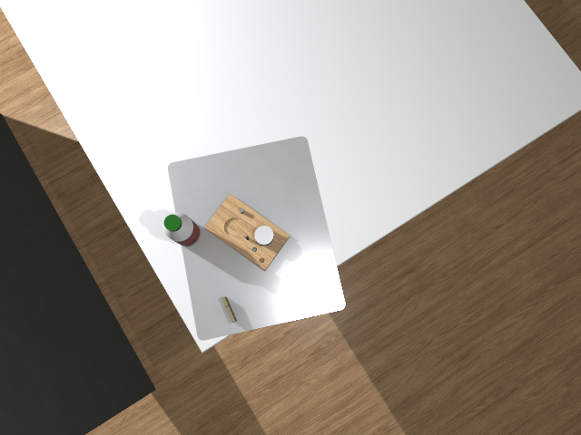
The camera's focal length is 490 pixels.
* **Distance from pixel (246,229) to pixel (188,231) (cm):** 13.8
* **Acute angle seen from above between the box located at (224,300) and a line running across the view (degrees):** 65
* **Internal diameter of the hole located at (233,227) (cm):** 3.9
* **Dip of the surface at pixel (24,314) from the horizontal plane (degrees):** 90
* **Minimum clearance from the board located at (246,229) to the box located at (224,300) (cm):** 8.8
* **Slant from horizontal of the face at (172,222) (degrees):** 0
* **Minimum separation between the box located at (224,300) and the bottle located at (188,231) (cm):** 12.6
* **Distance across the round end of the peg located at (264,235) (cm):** 3.8
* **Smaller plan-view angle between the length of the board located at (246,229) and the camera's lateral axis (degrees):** 35
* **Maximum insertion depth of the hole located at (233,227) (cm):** 0.5
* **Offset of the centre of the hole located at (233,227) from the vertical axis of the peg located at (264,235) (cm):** 6.8
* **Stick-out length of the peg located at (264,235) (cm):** 2.9
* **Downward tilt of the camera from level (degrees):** 80
